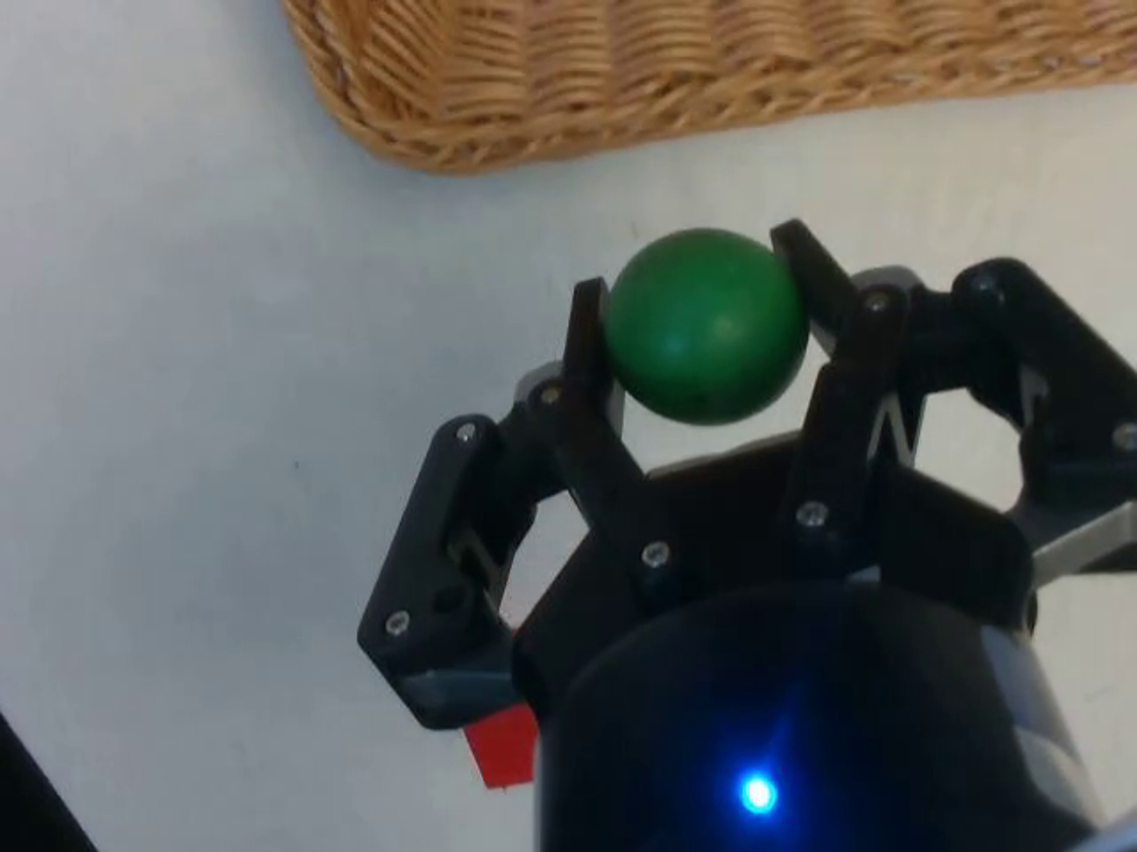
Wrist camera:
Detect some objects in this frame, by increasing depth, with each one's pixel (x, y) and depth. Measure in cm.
1. wicker basket: [437, 86]; 30.7 cm
2. red block: [503, 746]; 46.8 cm

